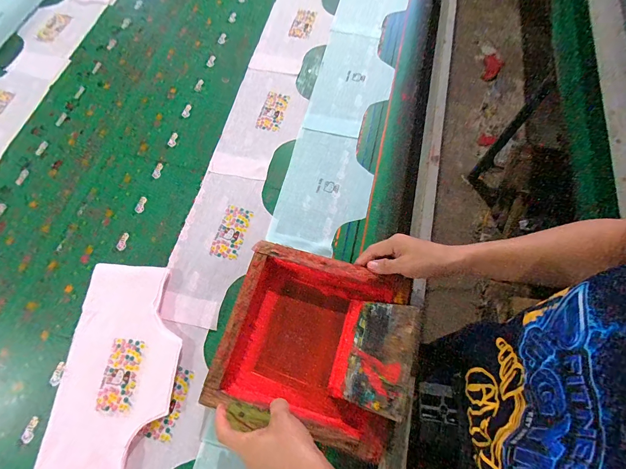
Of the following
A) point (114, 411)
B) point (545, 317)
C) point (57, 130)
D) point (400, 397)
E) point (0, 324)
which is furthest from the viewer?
point (57, 130)

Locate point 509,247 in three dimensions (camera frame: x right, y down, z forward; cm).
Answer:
(27.0, 1.8, 41.4)

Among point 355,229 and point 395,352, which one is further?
point 355,229

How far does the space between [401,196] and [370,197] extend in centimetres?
7.0

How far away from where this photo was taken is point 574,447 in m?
0.24

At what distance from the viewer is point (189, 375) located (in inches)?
18.48

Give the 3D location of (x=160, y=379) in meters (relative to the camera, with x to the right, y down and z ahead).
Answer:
(-0.233, 0.221, 0.459)

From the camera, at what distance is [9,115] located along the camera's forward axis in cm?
62.4

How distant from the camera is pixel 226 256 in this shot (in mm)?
533

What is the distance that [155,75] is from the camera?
0.67m

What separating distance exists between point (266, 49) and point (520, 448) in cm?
82.2

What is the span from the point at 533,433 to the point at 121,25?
41.25 inches

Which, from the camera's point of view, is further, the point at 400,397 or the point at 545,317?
the point at 400,397

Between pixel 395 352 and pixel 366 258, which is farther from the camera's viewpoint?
pixel 366 258

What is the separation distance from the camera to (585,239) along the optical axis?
379mm

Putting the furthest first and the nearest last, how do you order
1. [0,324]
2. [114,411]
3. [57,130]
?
[57,130]
[0,324]
[114,411]

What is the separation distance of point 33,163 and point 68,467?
53.8cm

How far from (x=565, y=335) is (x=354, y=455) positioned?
29.4 cm

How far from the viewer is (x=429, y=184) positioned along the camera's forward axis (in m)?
0.61

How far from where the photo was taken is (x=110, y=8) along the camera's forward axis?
738mm

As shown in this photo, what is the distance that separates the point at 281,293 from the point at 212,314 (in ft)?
0.39

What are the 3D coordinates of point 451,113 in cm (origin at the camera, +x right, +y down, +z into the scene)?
(85.5, -75.1, 186.8)

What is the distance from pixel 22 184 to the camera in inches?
22.79
